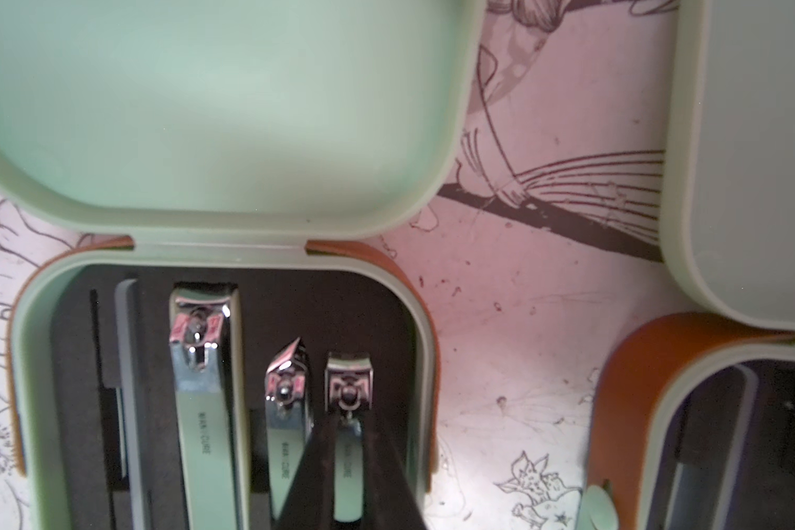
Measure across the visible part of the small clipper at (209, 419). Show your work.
Actual size ≈ 1.5 cm
Edges: (177, 420), (231, 419)
Apparent size = sqrt((231 - 177)^2 + (420 - 419)^2) = 54 px
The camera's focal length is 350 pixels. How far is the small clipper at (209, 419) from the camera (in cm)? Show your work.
Distance from the camera = focal length * actual size / apparent size = 350 * 1.5 / 54 = 9.7 cm
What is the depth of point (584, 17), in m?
0.096
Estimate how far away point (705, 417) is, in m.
0.096
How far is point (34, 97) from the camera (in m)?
0.073
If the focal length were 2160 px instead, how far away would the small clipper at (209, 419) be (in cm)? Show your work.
Distance from the camera = focal length * actual size / apparent size = 2160 * 1.5 / 54 = 60.0 cm
